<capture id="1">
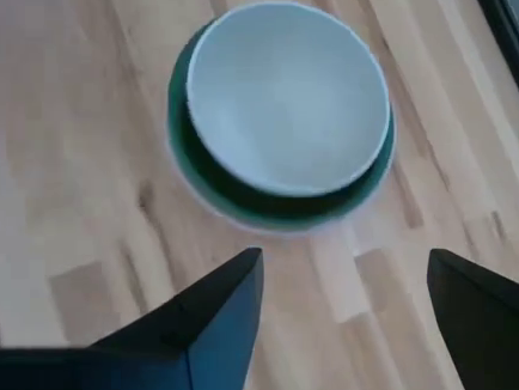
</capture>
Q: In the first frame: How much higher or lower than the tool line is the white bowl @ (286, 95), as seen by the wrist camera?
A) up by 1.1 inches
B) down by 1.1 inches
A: A
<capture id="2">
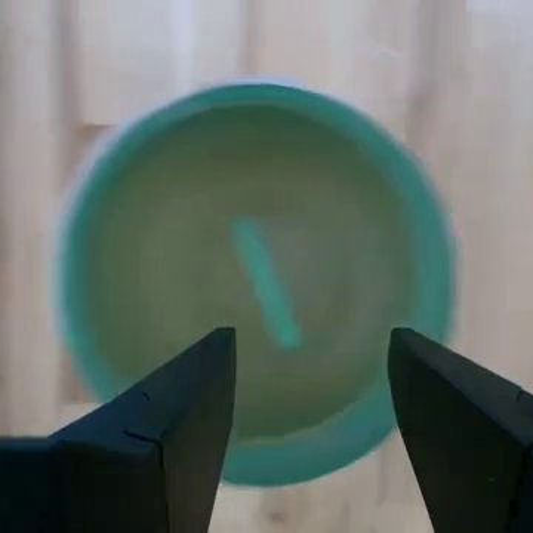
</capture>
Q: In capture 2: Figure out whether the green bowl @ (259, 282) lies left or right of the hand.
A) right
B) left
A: B
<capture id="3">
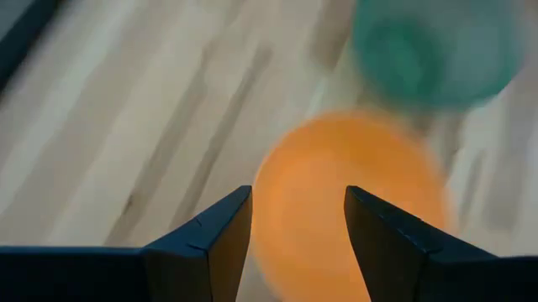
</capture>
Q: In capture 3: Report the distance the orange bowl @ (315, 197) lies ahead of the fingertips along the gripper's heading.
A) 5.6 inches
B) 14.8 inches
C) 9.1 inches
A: A
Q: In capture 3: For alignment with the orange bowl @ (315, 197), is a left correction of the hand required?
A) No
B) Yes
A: A
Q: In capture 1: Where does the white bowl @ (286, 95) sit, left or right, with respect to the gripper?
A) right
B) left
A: B
